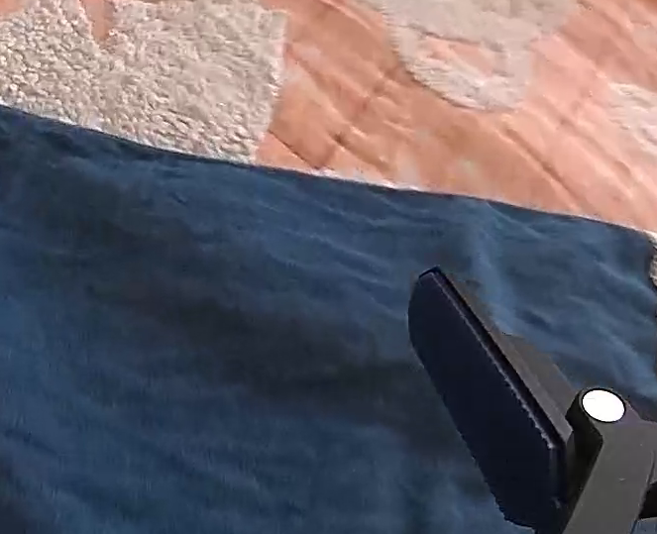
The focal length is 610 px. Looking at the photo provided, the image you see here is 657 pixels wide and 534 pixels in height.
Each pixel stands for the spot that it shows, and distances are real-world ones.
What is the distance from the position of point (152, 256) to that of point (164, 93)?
0.235 feet

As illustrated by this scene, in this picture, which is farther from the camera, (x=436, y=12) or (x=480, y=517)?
(x=436, y=12)

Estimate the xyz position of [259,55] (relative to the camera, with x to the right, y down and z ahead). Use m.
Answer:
(-0.027, -0.086, 0.238)

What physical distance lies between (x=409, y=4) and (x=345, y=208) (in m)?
0.135

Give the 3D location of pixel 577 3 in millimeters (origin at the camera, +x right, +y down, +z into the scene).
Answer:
(166, -149, 338)

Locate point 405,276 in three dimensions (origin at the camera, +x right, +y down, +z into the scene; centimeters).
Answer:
(2.6, 0.4, 20.3)

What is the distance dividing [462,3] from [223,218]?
0.194m

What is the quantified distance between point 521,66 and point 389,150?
10.6 cm

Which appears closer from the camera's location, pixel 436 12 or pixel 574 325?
pixel 574 325

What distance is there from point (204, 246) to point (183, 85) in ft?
0.240

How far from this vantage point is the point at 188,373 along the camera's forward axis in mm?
171

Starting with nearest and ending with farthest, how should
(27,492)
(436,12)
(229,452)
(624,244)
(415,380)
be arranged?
1. (27,492)
2. (229,452)
3. (415,380)
4. (624,244)
5. (436,12)

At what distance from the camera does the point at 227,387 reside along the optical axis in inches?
6.81

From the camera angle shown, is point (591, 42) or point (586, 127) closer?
point (586, 127)

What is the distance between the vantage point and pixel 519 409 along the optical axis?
8.6 centimetres

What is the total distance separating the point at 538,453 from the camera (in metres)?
0.081

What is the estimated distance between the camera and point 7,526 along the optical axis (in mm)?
128

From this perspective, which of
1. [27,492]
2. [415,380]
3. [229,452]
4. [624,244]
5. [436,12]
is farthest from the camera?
[436,12]

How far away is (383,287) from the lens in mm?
199

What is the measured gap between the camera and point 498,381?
92 millimetres

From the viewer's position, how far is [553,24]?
1.051 feet

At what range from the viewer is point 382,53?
262 mm

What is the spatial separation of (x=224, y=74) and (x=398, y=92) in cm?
7.6
